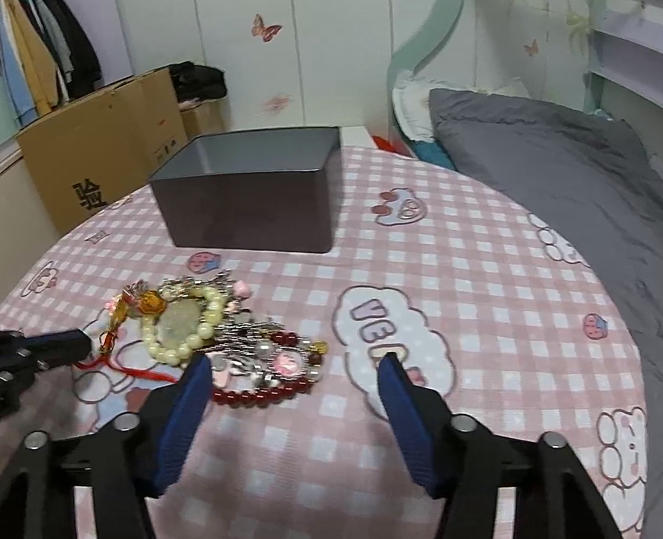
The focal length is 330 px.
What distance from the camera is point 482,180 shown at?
0.788 m

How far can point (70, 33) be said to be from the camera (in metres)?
0.743

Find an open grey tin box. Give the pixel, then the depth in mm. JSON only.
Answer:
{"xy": [252, 193], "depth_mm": 219}

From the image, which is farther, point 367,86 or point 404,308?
point 367,86

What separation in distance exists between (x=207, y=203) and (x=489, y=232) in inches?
8.98

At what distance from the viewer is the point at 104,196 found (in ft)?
2.540

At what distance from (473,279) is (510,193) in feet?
2.039

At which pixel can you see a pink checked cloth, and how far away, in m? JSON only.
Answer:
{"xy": [482, 257], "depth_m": 0.236}

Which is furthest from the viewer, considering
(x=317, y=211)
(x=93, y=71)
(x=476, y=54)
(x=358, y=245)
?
(x=476, y=54)

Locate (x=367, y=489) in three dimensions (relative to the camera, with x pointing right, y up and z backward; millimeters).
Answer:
(19, -97, -124)

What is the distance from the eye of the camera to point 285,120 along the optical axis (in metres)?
1.362

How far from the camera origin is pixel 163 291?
21.8 cm

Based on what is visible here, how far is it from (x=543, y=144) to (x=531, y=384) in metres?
1.074

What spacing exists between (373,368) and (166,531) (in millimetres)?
137

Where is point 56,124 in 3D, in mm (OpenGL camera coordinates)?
(-713, 398, -594)

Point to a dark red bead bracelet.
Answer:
(273, 395)

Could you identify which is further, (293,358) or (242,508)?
(293,358)

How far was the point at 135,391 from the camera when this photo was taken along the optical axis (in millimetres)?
162

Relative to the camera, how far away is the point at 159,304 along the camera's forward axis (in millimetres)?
199

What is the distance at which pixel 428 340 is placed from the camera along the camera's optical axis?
0.605 feet
